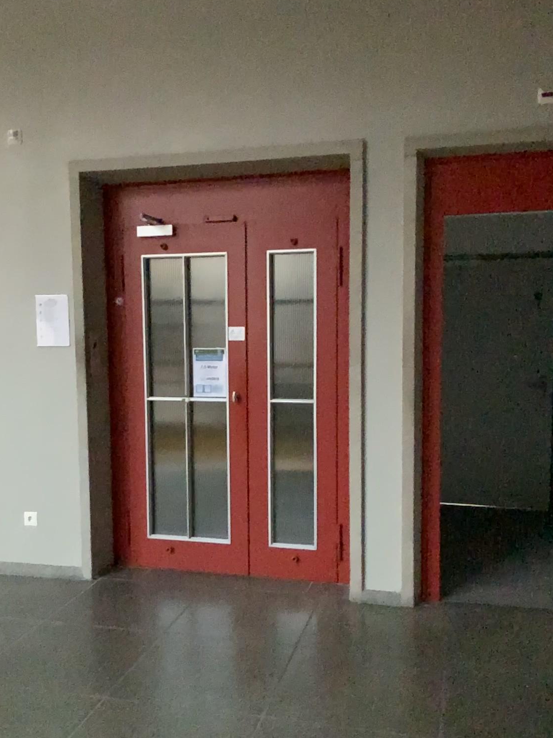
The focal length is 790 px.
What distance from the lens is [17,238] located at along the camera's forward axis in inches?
185

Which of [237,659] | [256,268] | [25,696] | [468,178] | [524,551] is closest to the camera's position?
[25,696]

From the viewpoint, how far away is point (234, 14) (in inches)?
169

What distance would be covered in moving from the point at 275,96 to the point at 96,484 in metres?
2.44

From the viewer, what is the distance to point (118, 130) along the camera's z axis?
450 cm

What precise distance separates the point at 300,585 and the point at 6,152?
122 inches

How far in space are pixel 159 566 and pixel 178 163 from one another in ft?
7.87

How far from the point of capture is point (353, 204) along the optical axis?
4211 millimetres

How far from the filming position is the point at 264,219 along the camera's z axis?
4.59 meters

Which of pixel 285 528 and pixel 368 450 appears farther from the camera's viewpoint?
pixel 285 528

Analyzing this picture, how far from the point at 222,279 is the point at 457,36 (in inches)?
70.3

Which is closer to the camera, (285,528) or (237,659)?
(237,659)

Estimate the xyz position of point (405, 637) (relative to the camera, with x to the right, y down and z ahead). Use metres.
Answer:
(0.62, 1.29, 3.80)

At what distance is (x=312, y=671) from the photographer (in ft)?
11.2

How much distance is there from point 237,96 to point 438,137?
3.63ft

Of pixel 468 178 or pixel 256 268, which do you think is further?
pixel 256 268

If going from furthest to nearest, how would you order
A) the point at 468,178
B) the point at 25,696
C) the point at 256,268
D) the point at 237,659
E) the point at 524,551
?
the point at 524,551
the point at 256,268
the point at 468,178
the point at 237,659
the point at 25,696

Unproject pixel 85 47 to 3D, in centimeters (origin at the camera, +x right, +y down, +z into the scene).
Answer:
(-110, -183, 452)

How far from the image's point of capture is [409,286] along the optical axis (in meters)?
4.24

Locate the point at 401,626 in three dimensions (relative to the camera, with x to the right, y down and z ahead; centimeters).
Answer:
(63, 128, 395)

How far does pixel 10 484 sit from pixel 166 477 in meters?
0.96

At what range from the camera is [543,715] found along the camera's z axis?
3.05 m

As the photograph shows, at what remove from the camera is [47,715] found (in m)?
3.01
